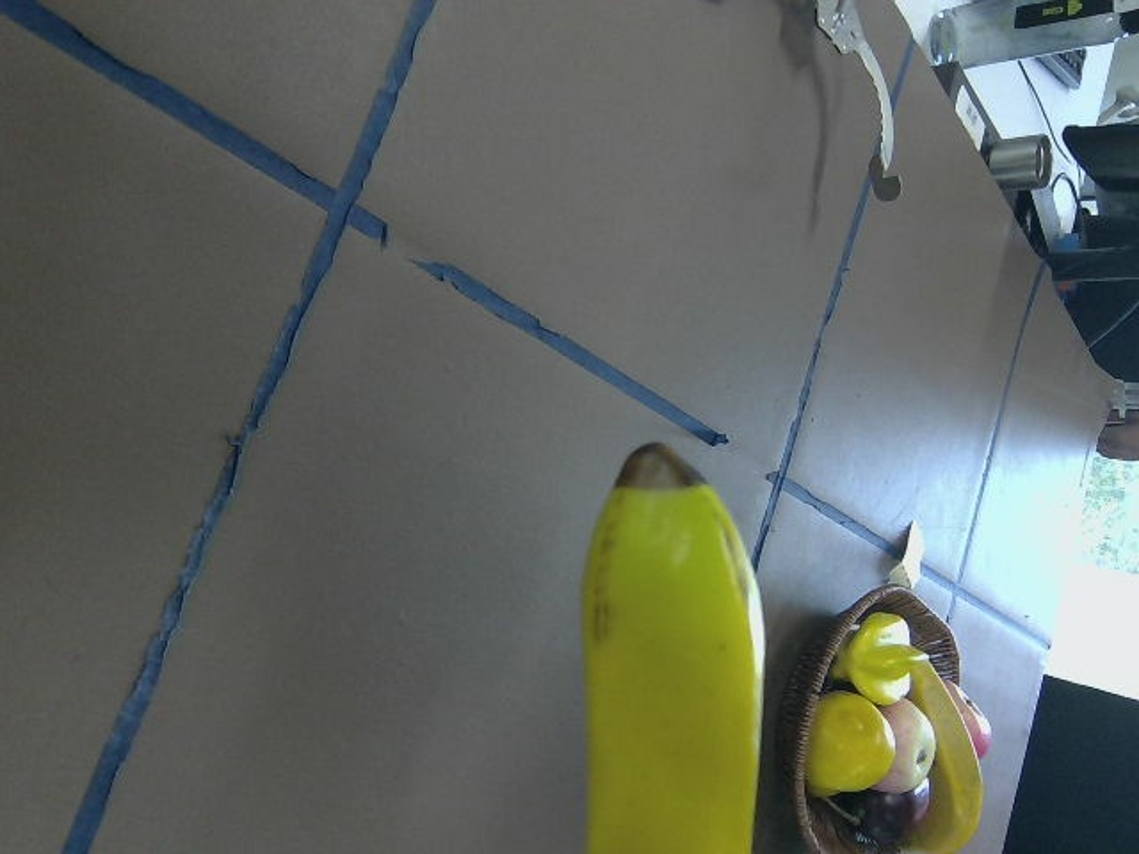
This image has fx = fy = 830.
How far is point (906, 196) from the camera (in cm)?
71.7
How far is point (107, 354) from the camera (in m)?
0.300
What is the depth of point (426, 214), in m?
0.386
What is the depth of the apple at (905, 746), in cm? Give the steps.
Actual span ≈ 7.0 cm
Edge pixels: (902, 792), (910, 701)
Apparent span = √((910 - 902)² + (792 - 701)²) = 91 px
Depth = focal length × actual span / apparent span = 830 × 7.0 / 91 = 63.8 cm
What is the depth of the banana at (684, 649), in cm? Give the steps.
Actual span ≈ 3.0 cm
Edge pixels: (584, 649), (762, 649)
Apparent span = 762 - 584 = 178 px
Depth = focal length × actual span / apparent span = 830 × 3.0 / 178 = 14.0 cm
